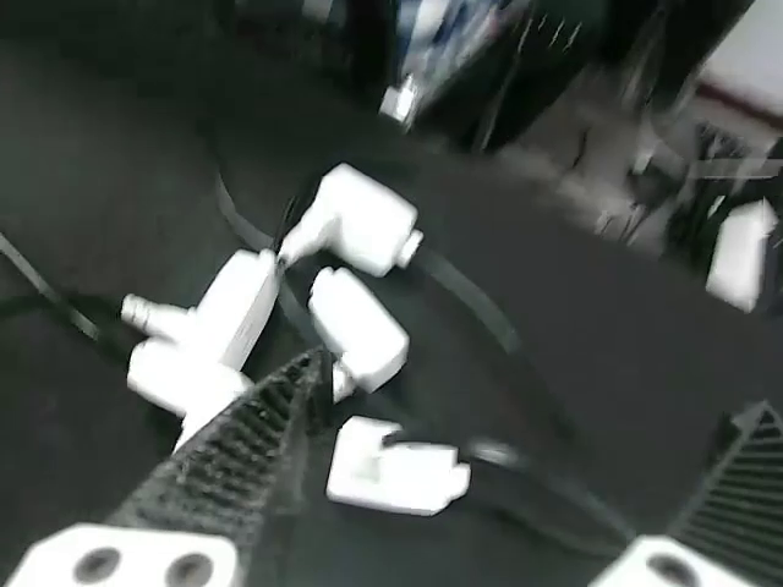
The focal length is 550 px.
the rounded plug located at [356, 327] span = 5.7 cm.
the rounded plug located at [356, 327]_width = 3.2 cm.
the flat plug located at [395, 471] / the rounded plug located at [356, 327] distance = 6.3 cm.
